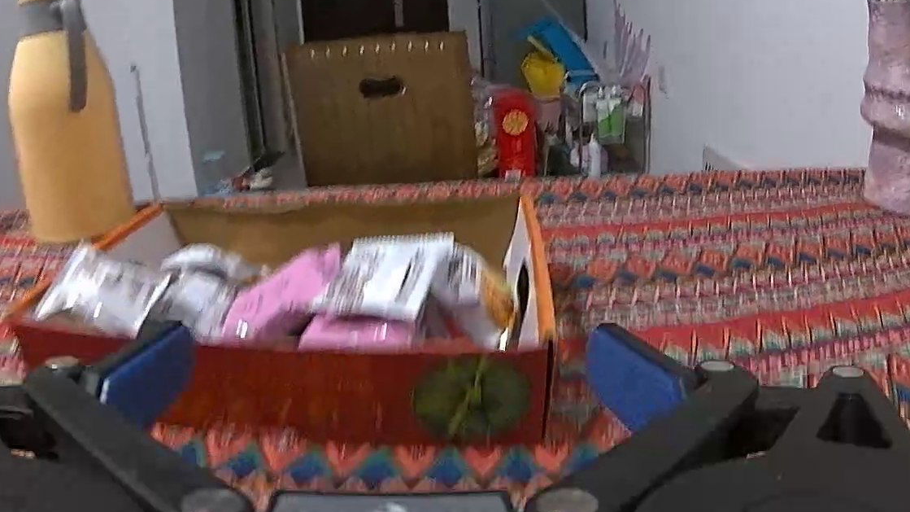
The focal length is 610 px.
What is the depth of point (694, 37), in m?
1.483
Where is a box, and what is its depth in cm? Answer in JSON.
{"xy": [383, 109], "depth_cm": 124.8}
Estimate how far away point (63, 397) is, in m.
0.073
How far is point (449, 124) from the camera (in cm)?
126.5
